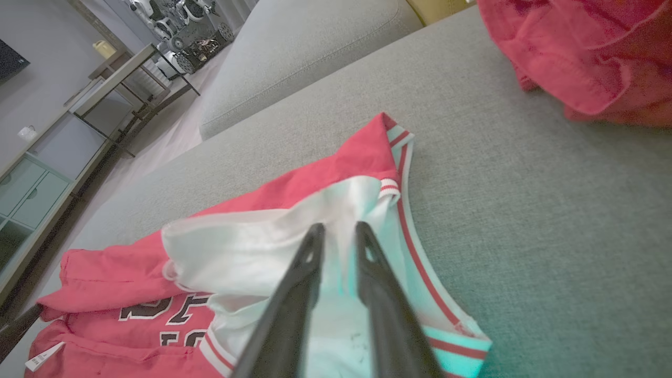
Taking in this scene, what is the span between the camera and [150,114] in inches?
90.54

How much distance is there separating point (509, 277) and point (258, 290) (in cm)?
12.5

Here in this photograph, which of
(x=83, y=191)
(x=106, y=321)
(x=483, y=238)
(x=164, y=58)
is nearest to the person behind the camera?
(x=483, y=238)

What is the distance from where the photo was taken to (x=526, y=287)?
120mm

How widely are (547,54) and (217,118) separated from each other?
62.0 cm

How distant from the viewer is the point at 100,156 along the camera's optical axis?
2.043 meters

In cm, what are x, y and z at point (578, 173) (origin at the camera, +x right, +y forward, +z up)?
(12.9, 13.3, 1.9)

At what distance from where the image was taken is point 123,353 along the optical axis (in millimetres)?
198

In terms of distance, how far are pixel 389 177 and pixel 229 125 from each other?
54.5 cm

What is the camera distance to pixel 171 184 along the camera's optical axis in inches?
14.41

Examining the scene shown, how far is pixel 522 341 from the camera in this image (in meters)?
0.111

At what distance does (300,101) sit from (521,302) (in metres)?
0.312

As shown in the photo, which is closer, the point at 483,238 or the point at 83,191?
the point at 483,238

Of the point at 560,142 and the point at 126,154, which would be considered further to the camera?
the point at 126,154

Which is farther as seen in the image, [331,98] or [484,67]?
[331,98]

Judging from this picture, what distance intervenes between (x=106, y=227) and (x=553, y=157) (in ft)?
1.842

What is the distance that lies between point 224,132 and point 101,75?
2.949m

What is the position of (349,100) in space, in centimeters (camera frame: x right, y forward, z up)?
(1.4, 26.9, 11.5)

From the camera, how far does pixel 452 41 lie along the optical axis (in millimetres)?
251

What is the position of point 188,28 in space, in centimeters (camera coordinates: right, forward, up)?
(-158.5, 269.8, 195.4)

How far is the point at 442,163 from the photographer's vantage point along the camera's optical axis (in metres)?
0.172

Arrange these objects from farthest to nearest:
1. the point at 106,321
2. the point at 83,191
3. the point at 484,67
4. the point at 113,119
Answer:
the point at 113,119
the point at 83,191
the point at 106,321
the point at 484,67

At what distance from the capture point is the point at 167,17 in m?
2.796
